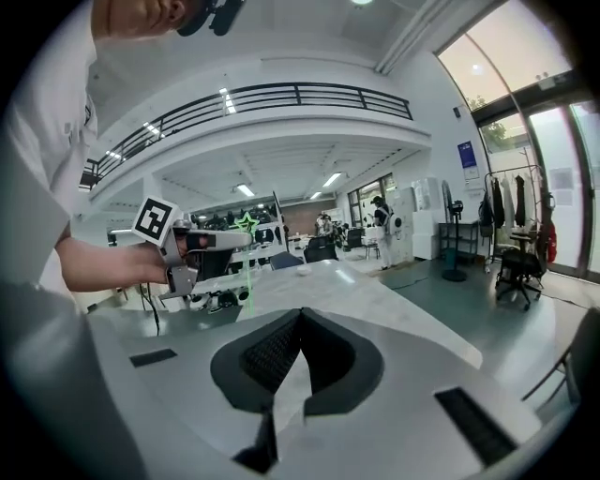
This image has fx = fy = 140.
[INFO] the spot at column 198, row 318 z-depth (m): 1.7
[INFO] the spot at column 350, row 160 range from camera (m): 3.4
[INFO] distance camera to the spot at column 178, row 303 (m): 1.8
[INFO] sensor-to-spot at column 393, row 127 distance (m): 1.9
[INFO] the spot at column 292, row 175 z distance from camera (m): 3.9
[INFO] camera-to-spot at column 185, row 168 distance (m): 2.2
